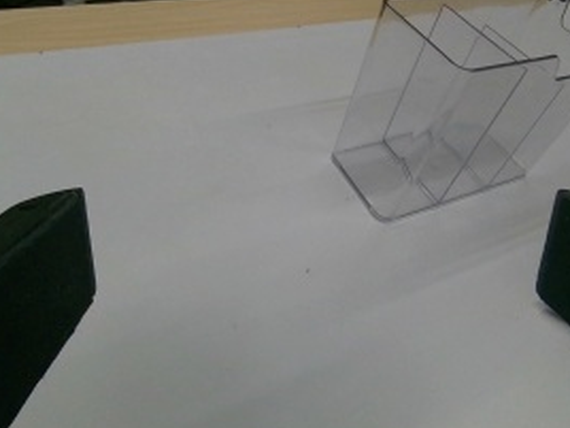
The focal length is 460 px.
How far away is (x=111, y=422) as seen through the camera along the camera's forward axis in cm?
17.4

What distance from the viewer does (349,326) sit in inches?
8.50

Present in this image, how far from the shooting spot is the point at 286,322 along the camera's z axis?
0.212 metres

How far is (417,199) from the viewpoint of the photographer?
25.7 cm

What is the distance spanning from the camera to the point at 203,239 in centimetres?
23.4

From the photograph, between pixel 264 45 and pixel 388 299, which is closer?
pixel 388 299

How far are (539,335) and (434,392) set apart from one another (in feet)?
0.228

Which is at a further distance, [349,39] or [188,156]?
[349,39]

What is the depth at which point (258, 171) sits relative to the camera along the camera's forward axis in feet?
0.887

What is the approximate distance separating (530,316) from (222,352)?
0.516 ft

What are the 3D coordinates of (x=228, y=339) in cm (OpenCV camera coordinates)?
(-2.5, 5.5, 20.3)

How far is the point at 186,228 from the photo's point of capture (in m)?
0.236

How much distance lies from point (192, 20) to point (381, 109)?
242 mm

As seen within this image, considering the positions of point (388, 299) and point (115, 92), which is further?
point (115, 92)

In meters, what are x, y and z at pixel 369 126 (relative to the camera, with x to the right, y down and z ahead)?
(0.045, -0.047, 0.248)

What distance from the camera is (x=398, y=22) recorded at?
0.205m

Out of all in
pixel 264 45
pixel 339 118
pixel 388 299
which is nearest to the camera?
pixel 388 299

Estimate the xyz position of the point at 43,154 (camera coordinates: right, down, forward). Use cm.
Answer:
(-13.3, -3.3, 25.2)

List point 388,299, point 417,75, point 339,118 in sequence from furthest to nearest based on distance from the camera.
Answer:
point 339,118, point 388,299, point 417,75

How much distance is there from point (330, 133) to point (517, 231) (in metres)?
0.129

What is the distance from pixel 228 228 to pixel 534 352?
162mm

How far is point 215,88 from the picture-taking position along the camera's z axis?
0.314 m

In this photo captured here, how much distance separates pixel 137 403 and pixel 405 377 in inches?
4.45
